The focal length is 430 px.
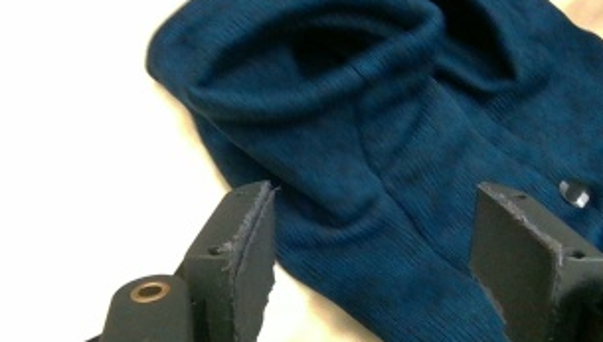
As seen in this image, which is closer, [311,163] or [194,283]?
[194,283]

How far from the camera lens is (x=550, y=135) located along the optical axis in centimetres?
18.8

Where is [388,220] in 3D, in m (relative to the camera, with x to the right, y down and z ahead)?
(0.034, 0.019, 0.162)

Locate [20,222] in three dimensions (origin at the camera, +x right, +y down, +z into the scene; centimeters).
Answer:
(-10.9, 2.0, 17.6)

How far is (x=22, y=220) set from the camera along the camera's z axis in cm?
17.6

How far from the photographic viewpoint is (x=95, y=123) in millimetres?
200

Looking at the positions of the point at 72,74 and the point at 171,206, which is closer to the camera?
the point at 171,206

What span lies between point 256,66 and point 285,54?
0.55 inches

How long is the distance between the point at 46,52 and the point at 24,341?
13.8 centimetres

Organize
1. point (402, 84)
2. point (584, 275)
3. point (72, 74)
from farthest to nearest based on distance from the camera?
point (72, 74) → point (402, 84) → point (584, 275)

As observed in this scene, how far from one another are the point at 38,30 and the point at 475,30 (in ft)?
0.710

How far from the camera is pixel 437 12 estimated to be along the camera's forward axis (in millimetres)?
179

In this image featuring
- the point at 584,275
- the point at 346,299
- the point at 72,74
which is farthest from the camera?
the point at 72,74

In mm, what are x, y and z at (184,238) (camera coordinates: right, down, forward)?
(-45, 27, 172)

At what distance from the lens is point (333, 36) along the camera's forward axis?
0.186 metres

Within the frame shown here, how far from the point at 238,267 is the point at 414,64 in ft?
0.432

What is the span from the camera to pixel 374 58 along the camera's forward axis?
0.559ft

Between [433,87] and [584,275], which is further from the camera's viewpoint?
[433,87]

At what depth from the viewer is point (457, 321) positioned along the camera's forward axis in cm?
14.4

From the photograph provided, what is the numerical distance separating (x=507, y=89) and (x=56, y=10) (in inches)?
9.10

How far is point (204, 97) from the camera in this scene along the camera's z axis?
6.26 inches

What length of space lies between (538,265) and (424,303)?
0.083 metres

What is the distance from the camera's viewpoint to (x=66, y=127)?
19.9 cm
